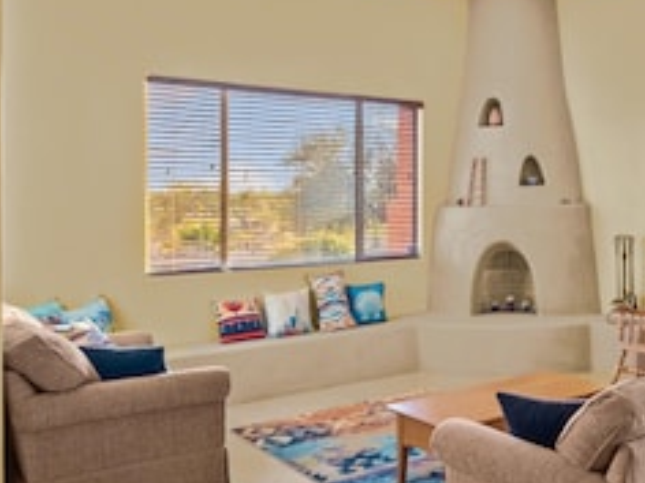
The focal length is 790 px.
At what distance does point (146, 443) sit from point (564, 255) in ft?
12.8

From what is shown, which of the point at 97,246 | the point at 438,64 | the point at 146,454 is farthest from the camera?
the point at 438,64

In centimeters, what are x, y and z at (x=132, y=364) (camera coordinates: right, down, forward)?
(-84, 57, 419)

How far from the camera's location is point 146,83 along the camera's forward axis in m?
6.12

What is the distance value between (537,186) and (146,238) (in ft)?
10.4

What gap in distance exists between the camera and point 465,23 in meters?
7.33

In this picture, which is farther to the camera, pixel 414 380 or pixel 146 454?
pixel 414 380

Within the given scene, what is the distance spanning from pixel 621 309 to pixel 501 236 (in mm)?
1302

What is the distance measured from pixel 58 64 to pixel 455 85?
328 cm

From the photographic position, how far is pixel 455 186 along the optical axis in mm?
7279

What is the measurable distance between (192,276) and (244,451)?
5.64ft

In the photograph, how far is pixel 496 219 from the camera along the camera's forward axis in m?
6.78

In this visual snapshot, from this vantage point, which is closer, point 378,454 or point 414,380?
point 378,454

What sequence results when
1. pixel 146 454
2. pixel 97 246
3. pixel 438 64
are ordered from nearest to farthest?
pixel 146 454
pixel 97 246
pixel 438 64

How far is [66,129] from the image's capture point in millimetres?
5851

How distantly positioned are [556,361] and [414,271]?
5.27 ft

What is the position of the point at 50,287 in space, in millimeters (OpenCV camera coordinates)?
(-1657, 283, 5824)

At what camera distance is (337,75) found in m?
6.80

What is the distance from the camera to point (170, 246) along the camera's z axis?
6.29 m

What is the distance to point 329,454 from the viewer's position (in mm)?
4738

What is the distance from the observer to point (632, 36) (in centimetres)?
620

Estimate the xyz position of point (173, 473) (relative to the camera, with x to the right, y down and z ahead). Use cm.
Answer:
(-63, 108, 410)

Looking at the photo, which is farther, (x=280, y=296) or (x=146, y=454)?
(x=280, y=296)
